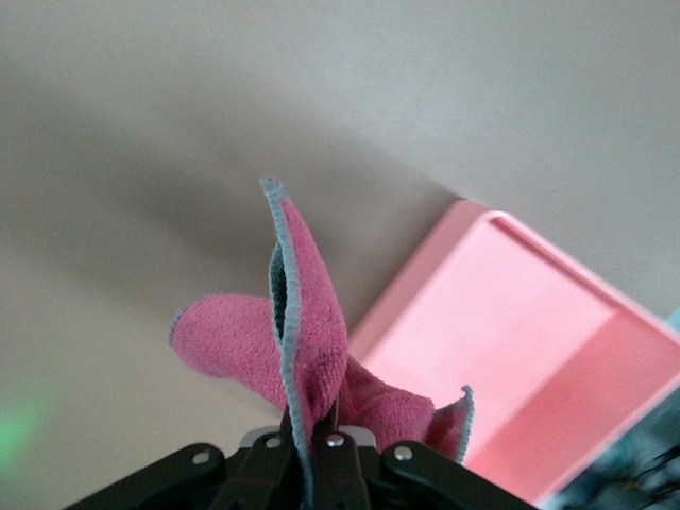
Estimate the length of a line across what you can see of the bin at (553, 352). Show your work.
Physical size ≈ 26.0 cm
Opposite edges: (403, 269), (617, 435)
Size in pixels = √((617 − 403)² + (435 − 269)²) = 271 px
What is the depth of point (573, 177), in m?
0.404
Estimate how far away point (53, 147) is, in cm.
39.8
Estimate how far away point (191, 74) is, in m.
0.375
